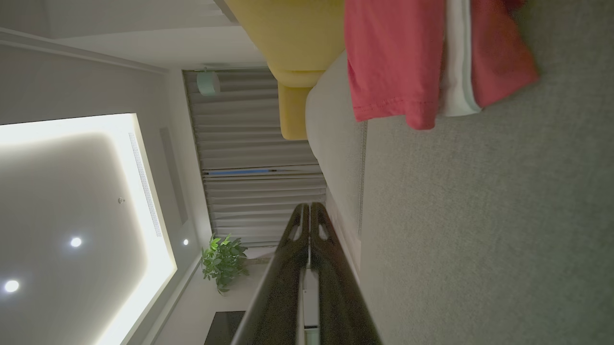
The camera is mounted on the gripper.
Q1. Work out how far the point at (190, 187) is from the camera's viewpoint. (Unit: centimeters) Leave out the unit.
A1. 382

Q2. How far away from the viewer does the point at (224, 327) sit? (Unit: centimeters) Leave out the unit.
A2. 266

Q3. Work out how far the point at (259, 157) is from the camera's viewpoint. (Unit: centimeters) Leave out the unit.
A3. 377

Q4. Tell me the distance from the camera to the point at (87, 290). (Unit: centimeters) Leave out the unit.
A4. 216

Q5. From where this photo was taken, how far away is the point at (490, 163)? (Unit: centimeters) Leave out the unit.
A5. 13

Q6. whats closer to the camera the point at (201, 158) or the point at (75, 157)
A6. point at (75, 157)

